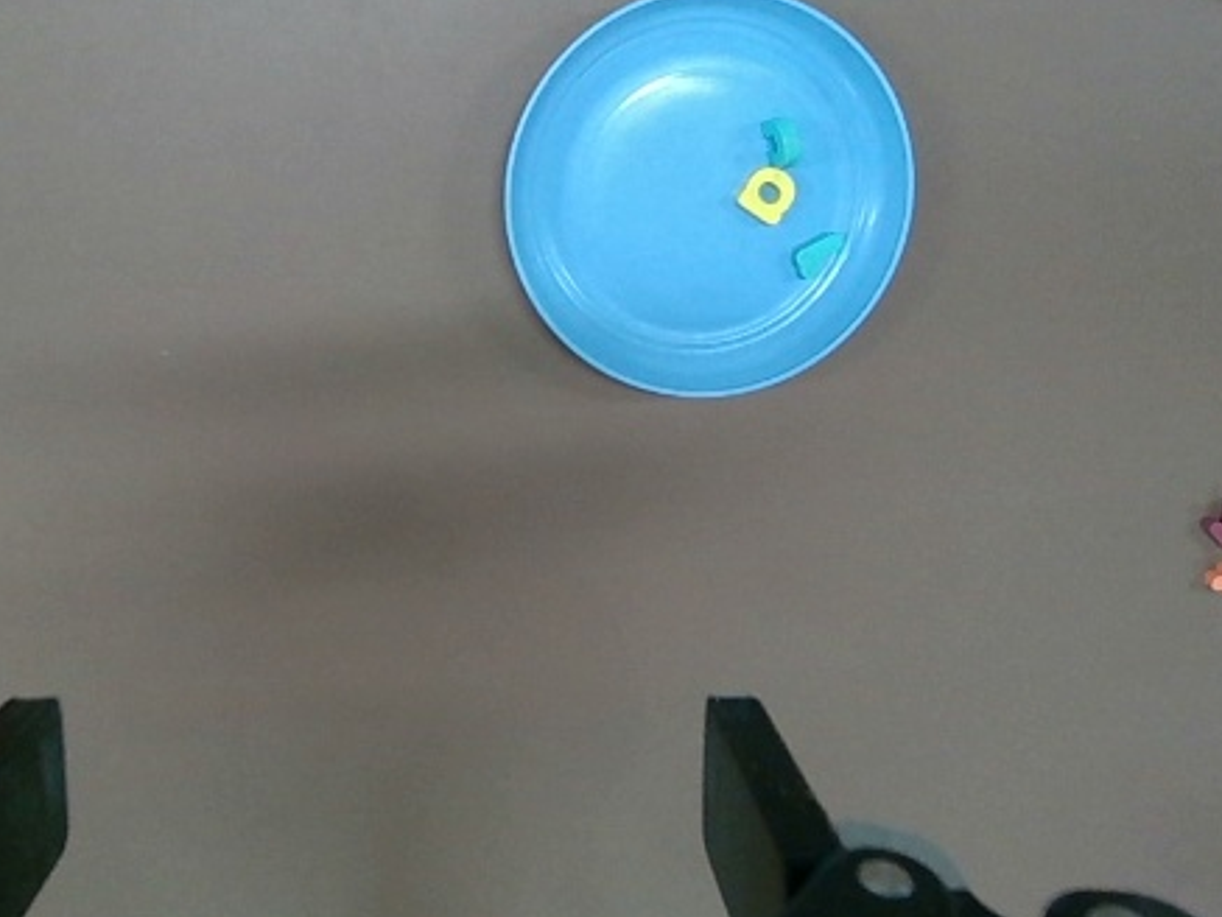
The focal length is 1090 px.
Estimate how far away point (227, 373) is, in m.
0.550
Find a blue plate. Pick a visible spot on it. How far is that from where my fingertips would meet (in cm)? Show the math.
Where the fingertips would meet: at (388, 721), depth ≈ 16.4 cm
Blue plate: at (650, 272), depth ≈ 54.1 cm
Ahead = object depth − fingertip depth = 54.1 − 16.4 = 37.7 cm
Right of the fingertips ≈ 10.7 cm
Down from the fingertips ≈ -8.2 cm
Distance = √(ahead² + right² + down²) = √(37.7² + 10.7² + (-8.2)²) = 40.0 cm
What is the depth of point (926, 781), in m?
0.606
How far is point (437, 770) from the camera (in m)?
0.595
